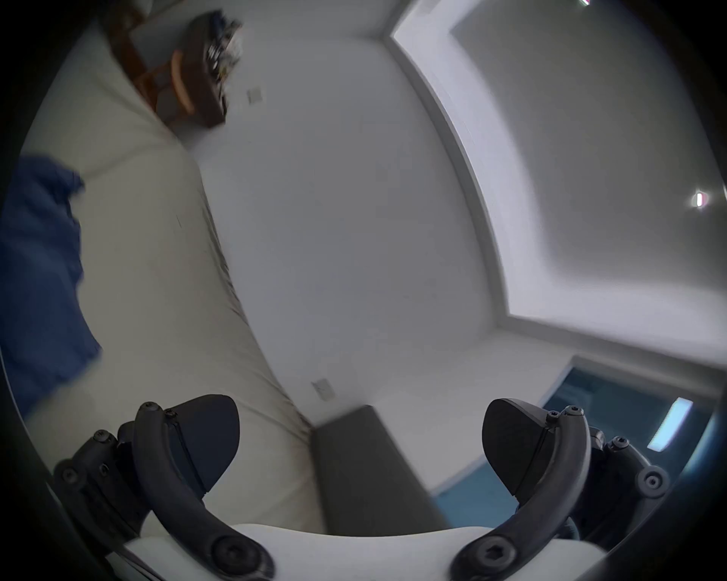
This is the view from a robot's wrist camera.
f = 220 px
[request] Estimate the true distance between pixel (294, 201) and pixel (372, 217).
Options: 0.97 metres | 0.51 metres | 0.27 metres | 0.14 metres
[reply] 0.51 metres
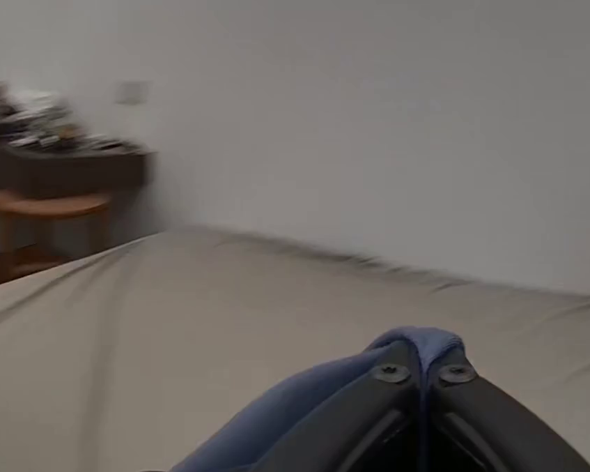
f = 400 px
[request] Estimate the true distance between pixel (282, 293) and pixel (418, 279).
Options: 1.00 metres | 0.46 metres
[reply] 0.46 metres
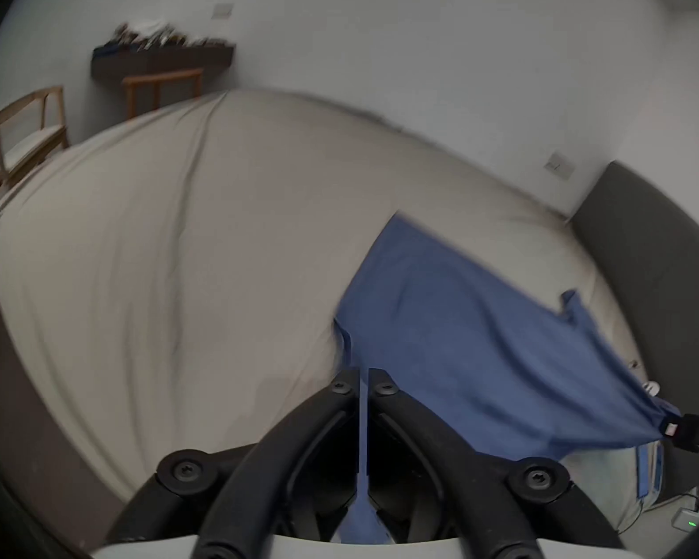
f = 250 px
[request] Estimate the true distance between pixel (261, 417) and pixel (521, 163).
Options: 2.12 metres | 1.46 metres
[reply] 1.46 metres
